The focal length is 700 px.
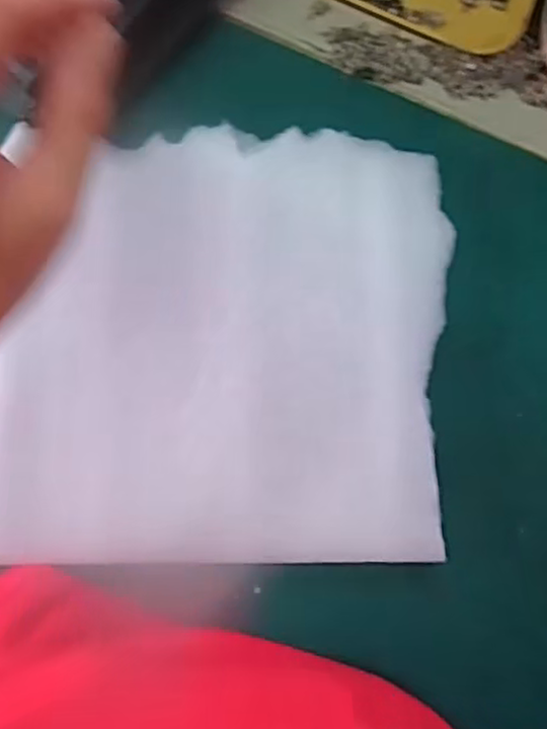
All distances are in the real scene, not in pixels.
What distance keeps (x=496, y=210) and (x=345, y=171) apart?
0.086 metres

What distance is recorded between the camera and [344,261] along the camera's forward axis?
0.365m

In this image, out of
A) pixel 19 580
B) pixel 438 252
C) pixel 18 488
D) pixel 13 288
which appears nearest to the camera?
pixel 13 288

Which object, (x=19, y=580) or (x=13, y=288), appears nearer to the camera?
(x=13, y=288)

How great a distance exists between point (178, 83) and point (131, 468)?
7.90 inches

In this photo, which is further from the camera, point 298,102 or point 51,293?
point 298,102

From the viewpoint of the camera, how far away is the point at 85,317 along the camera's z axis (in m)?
0.342

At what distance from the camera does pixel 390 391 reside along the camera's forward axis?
1.184 feet

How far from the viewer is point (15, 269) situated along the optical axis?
18.6 cm

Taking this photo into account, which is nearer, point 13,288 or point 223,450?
point 13,288

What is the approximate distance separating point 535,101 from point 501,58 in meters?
0.031

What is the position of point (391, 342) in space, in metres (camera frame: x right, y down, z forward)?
(0.060, -0.012, 0.360)

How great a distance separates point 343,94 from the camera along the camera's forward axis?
0.378 m

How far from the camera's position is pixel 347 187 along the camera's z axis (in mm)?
367

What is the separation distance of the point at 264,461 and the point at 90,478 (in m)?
0.085

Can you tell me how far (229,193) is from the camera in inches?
14.16

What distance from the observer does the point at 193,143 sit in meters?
0.356

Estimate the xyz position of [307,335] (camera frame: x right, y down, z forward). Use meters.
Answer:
(0.017, -0.016, 0.362)

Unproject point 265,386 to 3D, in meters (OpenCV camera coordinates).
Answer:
(-0.004, 0.010, 0.360)

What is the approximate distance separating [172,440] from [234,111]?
0.177m

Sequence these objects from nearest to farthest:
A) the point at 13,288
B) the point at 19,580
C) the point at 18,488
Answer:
the point at 13,288
the point at 18,488
the point at 19,580

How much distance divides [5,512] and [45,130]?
0.704 ft

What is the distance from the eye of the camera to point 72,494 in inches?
13.36
